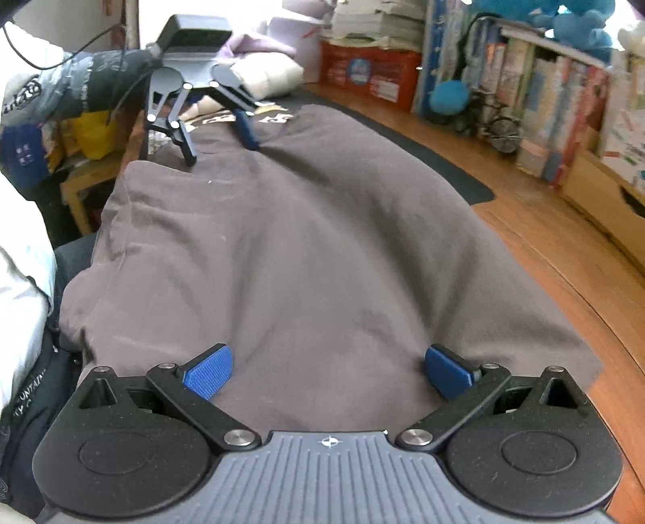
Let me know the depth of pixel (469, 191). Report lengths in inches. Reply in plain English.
Seen from the camera, pixel (469, 191) lies at a depth of 12.5 in.
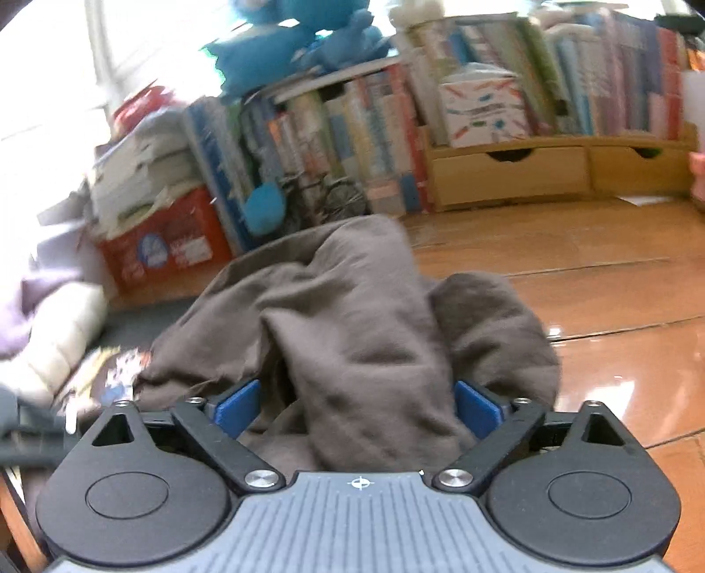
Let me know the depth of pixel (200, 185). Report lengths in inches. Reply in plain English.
Seen from the camera, pixel (200, 185) lies at a depth of 19.4 in.
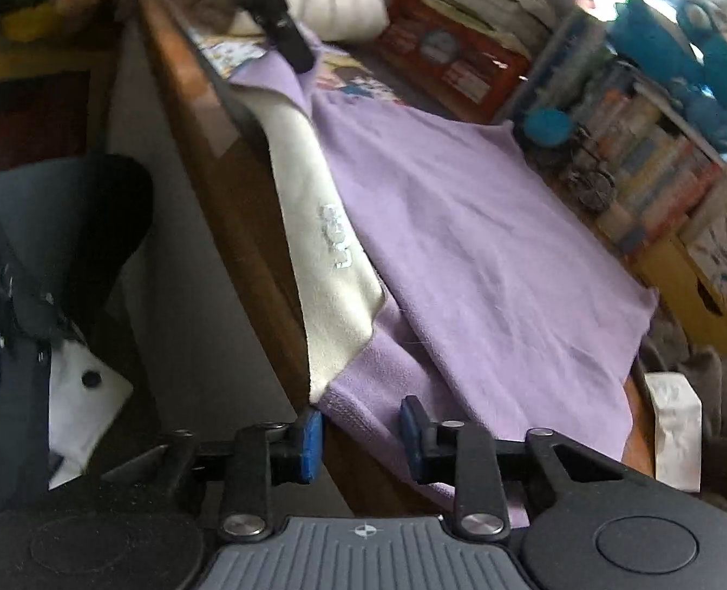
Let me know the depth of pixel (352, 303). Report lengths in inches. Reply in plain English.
Seen from the camera, pixel (352, 303) lies at a depth of 6.8 in.
